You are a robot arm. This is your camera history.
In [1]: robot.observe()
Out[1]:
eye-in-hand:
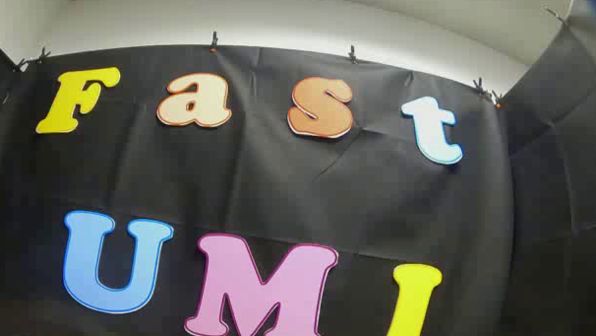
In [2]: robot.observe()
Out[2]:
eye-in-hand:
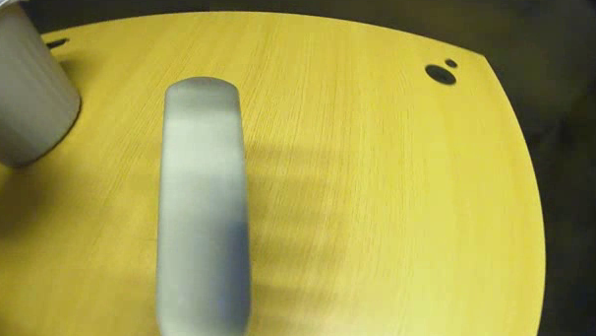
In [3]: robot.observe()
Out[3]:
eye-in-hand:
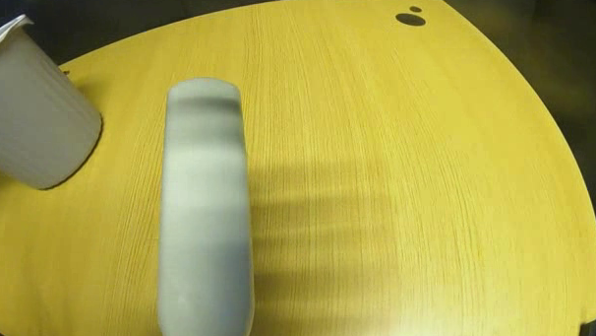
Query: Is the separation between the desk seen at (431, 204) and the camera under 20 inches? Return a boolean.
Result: true
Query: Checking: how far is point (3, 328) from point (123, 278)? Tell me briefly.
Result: Best guess: 9.2 inches.
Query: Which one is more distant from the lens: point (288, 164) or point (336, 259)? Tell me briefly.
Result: Point (288, 164), I'd say.
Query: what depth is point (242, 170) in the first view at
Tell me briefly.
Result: Its depth is about 31.9 inches.
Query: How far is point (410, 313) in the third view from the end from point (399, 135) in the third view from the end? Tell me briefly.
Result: Around 22.3 inches.
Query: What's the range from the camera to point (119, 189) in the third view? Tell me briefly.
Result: I'd say 13.1 inches.
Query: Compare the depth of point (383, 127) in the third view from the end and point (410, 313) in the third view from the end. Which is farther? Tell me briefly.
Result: Point (383, 127) in the third view from the end is farther.
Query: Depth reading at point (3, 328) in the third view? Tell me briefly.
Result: Maybe 8.8 inches.
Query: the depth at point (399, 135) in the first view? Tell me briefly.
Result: It's about 37.1 inches away.
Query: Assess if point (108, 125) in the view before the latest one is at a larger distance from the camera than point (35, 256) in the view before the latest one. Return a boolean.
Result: true
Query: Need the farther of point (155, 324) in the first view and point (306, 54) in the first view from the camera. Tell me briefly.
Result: Point (306, 54) in the first view, it's more distant.
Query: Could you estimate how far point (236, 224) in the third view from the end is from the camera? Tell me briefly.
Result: Roughly 29.0 inches.
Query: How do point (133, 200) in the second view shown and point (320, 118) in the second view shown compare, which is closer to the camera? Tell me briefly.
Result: Should be point (133, 200) in the second view shown.
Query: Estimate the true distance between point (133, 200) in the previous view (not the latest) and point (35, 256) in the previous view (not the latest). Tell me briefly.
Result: roughly 5.3 inches
